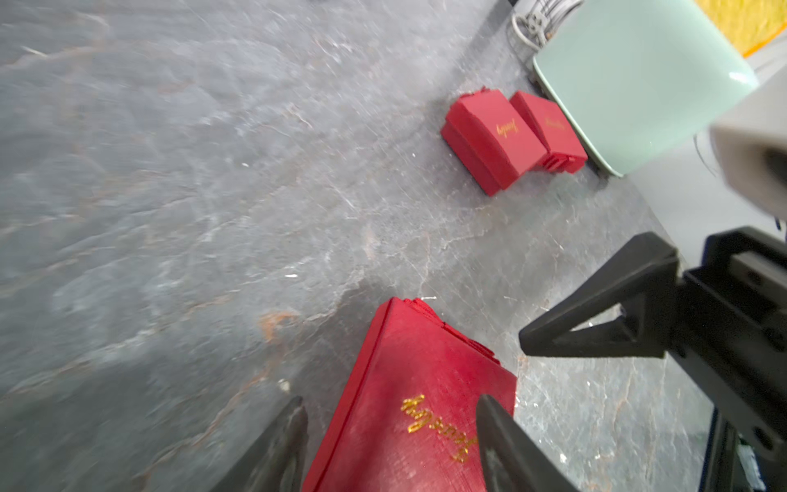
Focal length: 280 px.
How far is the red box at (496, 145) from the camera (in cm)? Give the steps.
Real size ≈ 8.4 cm
Opposite edges: (459, 98), (520, 176)
Apparent size = √((520 − 459)² + (176 − 98)²) = 99 px
Depth = focal length × real size / apparent size = 280 × 8.4 / 99 = 23.8 cm
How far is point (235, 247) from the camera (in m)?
0.15
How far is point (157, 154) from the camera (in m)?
0.15
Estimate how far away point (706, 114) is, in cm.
33.2
